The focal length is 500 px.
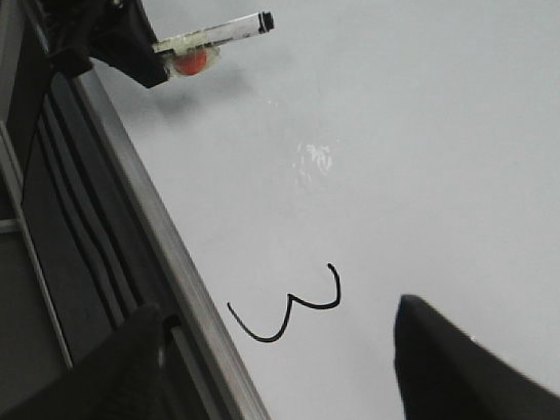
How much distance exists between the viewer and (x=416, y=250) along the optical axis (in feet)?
1.143

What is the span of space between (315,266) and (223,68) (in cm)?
20.5

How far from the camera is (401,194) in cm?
36.3

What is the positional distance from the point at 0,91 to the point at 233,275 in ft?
2.309

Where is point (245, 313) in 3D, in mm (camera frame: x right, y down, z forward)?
(-26, 79, 385)

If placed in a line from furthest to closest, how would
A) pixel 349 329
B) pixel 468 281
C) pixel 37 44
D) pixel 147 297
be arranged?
1. pixel 37 44
2. pixel 147 297
3. pixel 349 329
4. pixel 468 281

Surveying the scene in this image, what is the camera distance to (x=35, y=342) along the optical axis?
113.6 centimetres

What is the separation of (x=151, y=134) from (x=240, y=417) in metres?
0.258

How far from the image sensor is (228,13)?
47.2cm

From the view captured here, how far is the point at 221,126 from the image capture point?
0.440 metres

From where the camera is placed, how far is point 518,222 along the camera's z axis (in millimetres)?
326

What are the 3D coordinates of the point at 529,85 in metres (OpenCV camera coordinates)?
(0.173, -0.086, 0.348)

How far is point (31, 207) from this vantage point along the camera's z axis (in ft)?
2.594

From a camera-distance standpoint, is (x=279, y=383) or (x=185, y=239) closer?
(x=279, y=383)

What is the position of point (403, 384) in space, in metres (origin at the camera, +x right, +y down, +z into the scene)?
(0.027, 0.038, 0.111)

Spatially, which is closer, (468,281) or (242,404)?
(468,281)

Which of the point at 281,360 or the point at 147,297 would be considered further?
the point at 147,297

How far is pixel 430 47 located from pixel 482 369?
0.349 metres

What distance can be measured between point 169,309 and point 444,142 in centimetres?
30.8

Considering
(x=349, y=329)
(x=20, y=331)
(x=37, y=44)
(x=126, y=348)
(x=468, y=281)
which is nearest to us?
(x=126, y=348)

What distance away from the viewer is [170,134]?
457mm

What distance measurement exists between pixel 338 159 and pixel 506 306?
15.6cm

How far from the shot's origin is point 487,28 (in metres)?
0.373
